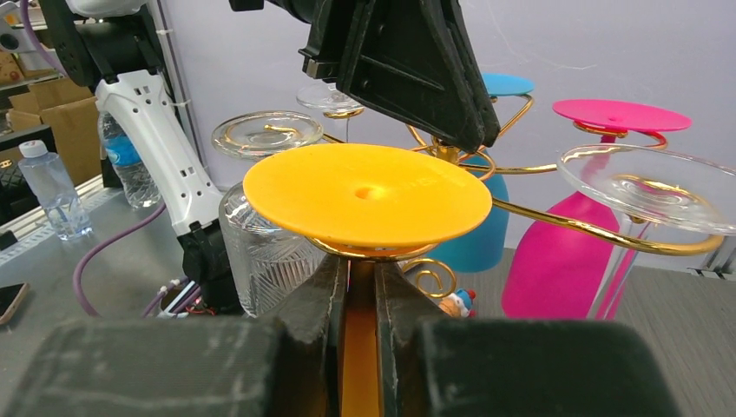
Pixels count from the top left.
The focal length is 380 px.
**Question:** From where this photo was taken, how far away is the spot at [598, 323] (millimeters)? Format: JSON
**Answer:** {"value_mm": 34}

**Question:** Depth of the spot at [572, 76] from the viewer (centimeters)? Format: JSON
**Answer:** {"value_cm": 57.1}

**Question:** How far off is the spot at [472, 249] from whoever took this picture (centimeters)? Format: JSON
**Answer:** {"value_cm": 34.9}

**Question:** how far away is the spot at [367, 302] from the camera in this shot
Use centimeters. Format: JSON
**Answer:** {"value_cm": 10.6}

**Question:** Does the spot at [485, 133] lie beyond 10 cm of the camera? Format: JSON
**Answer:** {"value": true}

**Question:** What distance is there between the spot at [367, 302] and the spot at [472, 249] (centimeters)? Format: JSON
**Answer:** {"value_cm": 26.2}

